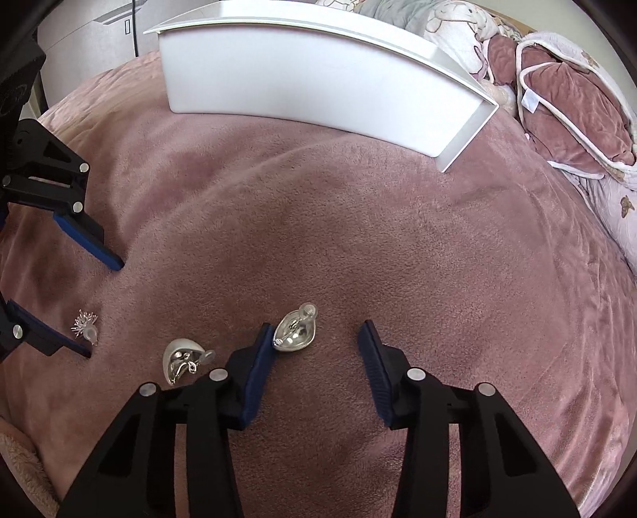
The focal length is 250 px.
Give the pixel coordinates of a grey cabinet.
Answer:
(92, 36)

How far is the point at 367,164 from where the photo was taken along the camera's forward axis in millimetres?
186

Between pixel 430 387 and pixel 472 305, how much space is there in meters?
0.09

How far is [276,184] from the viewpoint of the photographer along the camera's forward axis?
158 millimetres

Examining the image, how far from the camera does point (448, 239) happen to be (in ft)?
0.53

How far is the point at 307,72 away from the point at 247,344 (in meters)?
0.19

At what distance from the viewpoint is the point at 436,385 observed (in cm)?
6.9

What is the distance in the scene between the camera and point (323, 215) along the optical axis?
15.3cm

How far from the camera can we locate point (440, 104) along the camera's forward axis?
158 mm

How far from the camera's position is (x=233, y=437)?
0.277ft

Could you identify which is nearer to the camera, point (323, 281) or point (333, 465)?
point (333, 465)

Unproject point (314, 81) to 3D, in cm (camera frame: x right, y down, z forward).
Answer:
(-0.3, -14.7, 15.5)

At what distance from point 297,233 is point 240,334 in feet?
0.22

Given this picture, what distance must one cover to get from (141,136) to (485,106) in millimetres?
297

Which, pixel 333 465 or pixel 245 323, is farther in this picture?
pixel 245 323

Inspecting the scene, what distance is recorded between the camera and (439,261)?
0.15 m

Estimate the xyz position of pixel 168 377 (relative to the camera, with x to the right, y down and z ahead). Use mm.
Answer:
(-72, 54, 92)

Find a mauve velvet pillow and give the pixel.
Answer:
(565,99)

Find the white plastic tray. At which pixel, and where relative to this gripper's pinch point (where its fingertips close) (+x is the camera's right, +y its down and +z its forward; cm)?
(318, 80), offset (-0.1, -18.3, 2.5)
